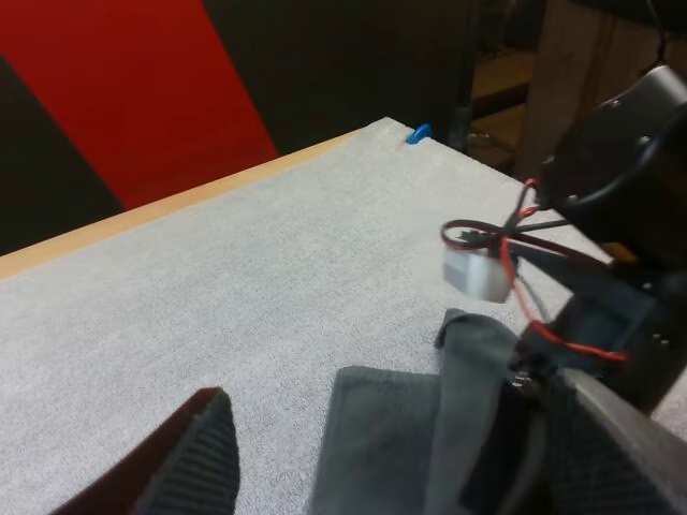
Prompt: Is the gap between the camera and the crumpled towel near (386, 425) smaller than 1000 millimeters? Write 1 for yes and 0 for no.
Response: 1

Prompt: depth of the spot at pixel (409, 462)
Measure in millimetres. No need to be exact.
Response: I'd estimate 492 millimeters.

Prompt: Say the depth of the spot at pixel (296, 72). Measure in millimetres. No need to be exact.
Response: Roughly 1168 millimeters from the viewpoint.

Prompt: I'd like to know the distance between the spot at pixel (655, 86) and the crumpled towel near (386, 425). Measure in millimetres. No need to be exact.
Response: About 335 millimeters apart.

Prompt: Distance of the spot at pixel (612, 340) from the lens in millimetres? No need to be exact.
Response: About 302 millimeters.

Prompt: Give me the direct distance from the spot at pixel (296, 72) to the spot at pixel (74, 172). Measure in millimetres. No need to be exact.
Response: Around 414 millimeters.

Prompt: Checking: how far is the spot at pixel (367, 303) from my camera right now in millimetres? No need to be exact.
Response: 640 millimeters or so.

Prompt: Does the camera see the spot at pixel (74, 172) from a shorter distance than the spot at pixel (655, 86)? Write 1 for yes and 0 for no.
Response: 0

